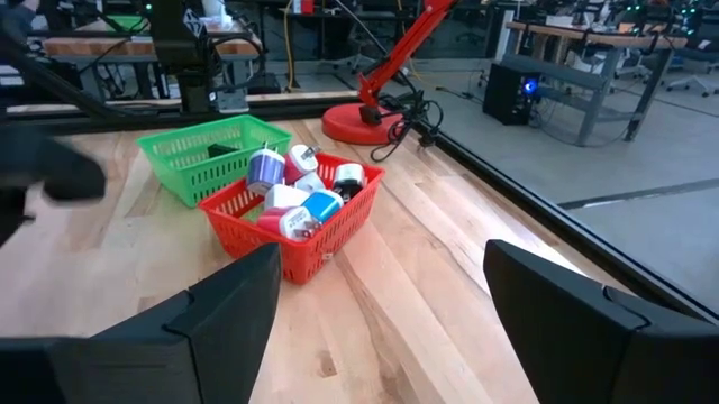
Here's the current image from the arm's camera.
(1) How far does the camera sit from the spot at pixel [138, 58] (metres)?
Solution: 1.5 m
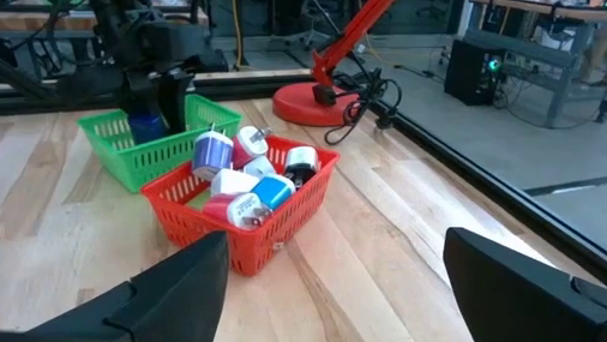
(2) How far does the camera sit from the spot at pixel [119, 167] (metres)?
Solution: 0.4 m
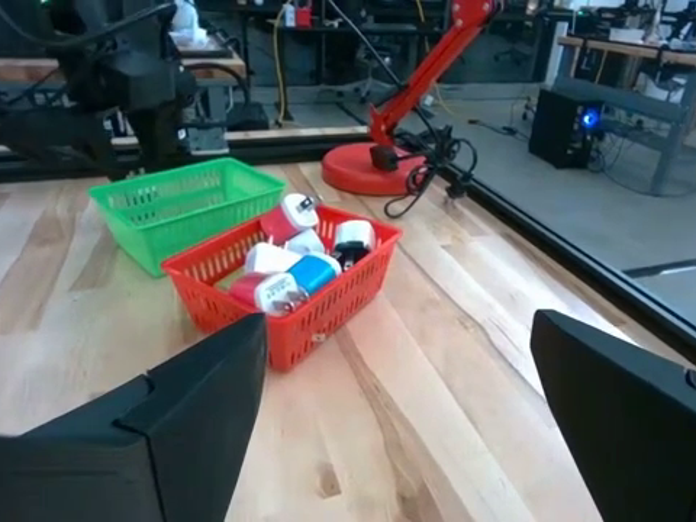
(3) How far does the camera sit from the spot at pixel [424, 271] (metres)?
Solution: 0.4 m
